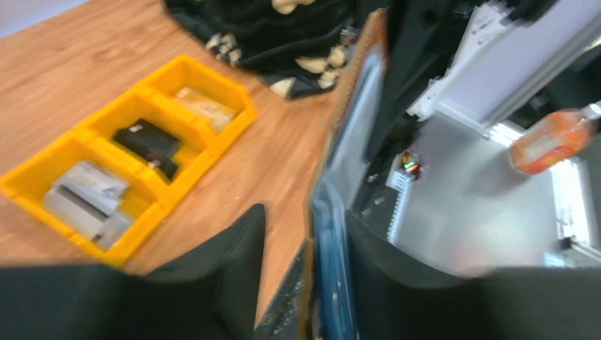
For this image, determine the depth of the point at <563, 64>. ~67.5 cm
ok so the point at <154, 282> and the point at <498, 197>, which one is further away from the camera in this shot the point at <498, 197>
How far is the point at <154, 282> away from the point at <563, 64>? ~90.6 cm
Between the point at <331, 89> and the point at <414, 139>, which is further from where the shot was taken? the point at <331, 89>
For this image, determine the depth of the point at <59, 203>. ~43.7 cm
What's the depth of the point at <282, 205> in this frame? ~56.0 cm
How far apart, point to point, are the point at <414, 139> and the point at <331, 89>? ~26.7 cm
